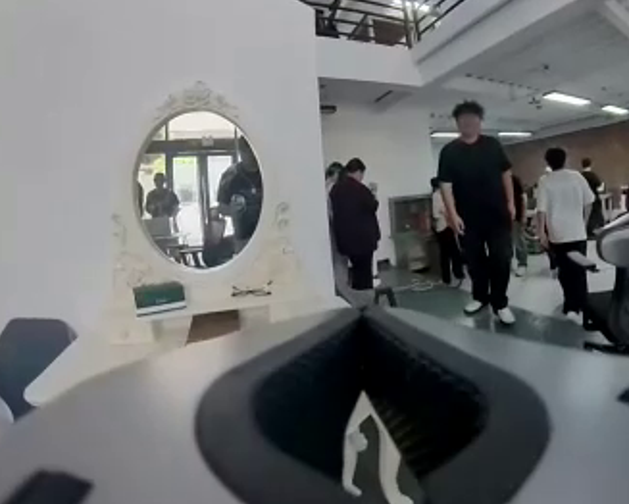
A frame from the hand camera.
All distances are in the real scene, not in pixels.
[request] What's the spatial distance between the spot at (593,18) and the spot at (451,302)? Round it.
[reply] 11 feet
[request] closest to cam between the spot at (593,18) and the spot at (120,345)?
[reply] the spot at (120,345)
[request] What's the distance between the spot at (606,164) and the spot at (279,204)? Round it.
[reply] 23 feet
